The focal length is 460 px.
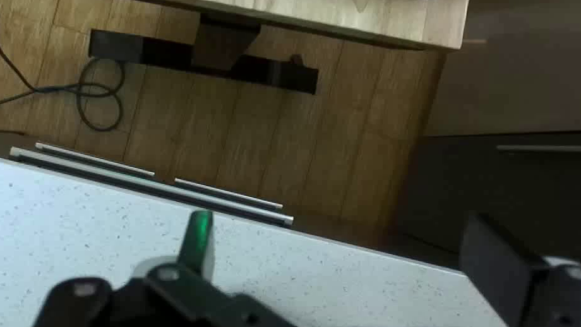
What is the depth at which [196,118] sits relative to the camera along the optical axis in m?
1.357

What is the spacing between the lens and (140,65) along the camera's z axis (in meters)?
1.311

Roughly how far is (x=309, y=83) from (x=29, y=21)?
0.799 meters

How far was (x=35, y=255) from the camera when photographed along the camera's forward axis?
0.428m

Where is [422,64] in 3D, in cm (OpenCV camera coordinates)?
(41.2, -31.0, 151.2)

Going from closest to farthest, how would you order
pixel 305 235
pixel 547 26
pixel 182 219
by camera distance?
pixel 182 219, pixel 305 235, pixel 547 26

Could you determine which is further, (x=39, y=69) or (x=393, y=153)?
(x=393, y=153)

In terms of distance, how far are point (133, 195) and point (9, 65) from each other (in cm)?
104.1

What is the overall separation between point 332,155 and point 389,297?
0.960 m

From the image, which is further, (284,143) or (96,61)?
(284,143)

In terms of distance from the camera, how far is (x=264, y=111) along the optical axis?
55.36 inches

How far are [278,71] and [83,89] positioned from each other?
0.557 m

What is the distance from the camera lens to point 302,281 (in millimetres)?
497

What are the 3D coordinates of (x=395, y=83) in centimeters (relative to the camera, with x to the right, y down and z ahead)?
(32.5, -25.1, 149.6)

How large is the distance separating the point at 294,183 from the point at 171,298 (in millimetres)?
1341

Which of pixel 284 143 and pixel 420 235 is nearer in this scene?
pixel 420 235

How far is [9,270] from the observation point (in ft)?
1.384

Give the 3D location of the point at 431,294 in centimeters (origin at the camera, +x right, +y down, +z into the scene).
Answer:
(15.7, 14.8, 53.3)

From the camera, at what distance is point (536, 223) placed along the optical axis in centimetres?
92.6

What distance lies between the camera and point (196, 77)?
4.435 feet

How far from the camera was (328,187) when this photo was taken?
57.87 inches

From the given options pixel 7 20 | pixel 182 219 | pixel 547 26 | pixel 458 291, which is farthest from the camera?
pixel 7 20

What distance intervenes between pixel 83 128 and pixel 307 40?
0.711m
